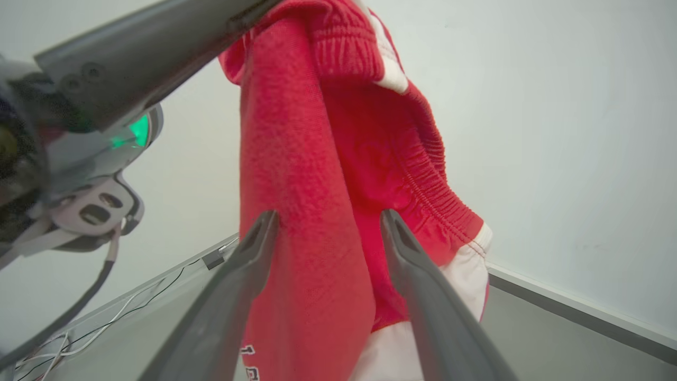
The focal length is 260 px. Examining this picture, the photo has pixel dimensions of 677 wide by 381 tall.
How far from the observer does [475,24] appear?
0.446 meters

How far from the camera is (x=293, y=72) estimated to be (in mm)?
92

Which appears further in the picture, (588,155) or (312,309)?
(588,155)

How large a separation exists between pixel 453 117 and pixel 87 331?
106.9cm

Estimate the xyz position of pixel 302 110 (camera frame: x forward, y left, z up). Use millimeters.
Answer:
(95, 13, 37)

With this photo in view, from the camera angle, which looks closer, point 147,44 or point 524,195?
point 147,44

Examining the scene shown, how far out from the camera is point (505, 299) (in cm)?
64.3

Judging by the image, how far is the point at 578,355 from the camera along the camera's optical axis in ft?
1.651

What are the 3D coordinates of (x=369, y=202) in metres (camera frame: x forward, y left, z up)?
(0.143, -0.018, 0.004)

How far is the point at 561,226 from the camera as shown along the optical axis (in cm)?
48.4

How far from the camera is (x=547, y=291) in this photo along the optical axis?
552mm

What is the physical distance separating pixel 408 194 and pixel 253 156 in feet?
0.266

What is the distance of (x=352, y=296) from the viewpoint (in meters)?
0.110

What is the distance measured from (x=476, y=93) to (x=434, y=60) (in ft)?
0.377

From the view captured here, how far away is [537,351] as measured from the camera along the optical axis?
52.9 cm

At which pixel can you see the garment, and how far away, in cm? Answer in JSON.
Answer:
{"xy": [296, 133], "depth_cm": 9.5}

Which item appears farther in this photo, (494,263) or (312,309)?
(494,263)

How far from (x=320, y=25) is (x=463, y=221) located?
110mm
